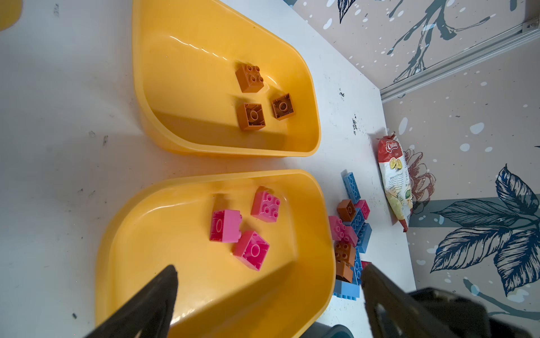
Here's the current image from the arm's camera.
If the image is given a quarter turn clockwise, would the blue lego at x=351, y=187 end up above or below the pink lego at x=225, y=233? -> below
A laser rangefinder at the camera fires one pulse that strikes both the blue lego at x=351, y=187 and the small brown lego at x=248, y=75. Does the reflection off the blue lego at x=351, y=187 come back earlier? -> no
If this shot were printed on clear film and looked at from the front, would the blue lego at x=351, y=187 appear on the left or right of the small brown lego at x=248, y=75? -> right
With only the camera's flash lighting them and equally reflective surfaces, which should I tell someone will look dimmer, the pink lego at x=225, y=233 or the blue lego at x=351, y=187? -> the blue lego
